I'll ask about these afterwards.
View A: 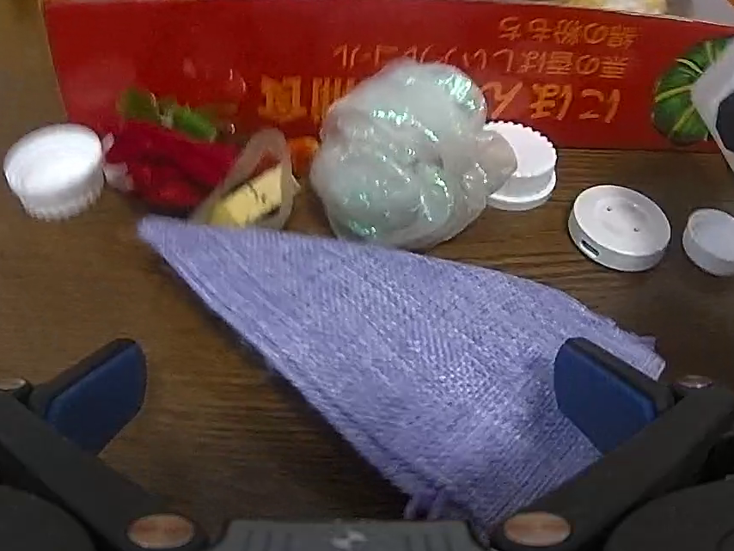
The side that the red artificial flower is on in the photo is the left.
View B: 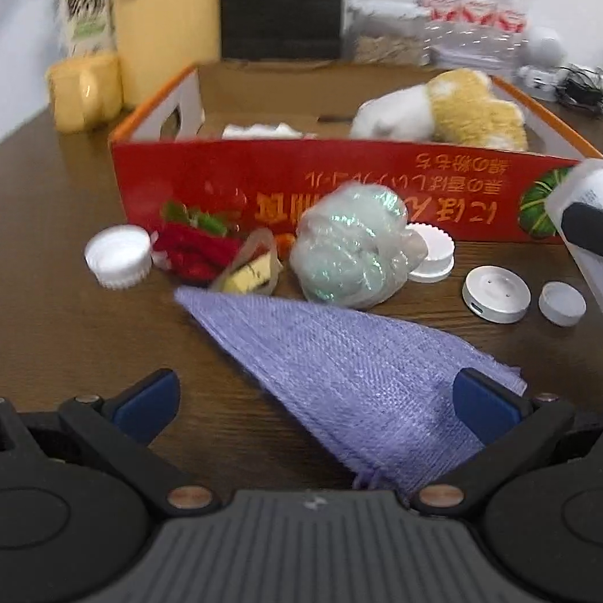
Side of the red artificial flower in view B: left.
